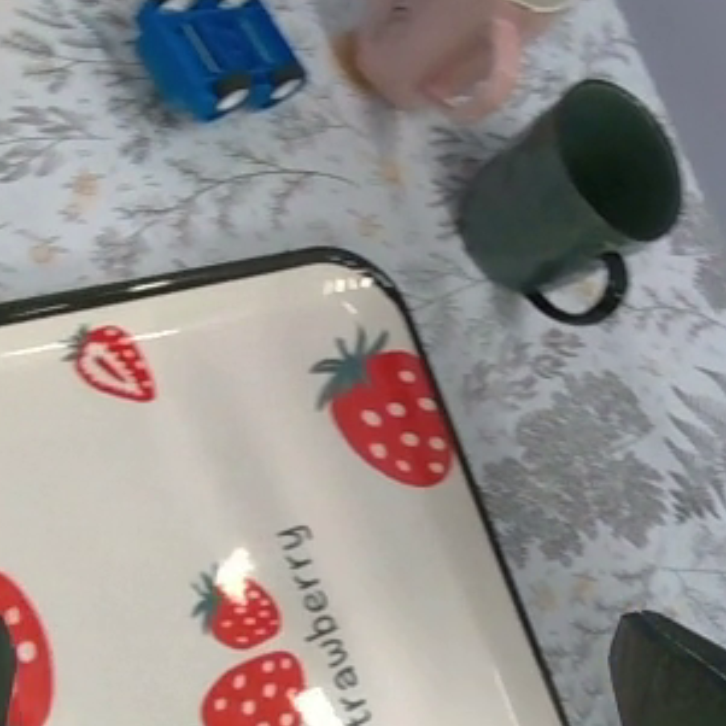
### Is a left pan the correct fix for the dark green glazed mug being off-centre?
No

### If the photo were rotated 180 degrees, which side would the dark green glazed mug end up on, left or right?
Left

